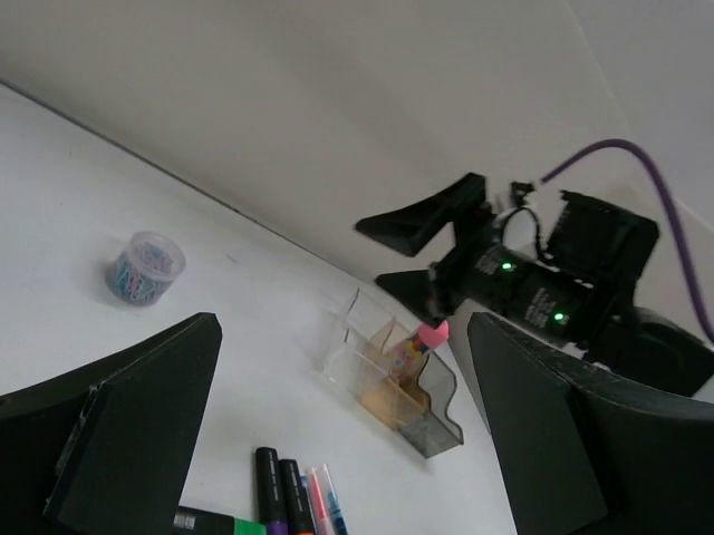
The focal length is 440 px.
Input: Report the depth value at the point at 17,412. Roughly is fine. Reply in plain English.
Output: The depth is 6 centimeters.
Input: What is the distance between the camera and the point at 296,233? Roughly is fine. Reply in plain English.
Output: 81 centimeters.
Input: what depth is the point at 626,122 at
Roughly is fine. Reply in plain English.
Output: That's 78 centimeters.
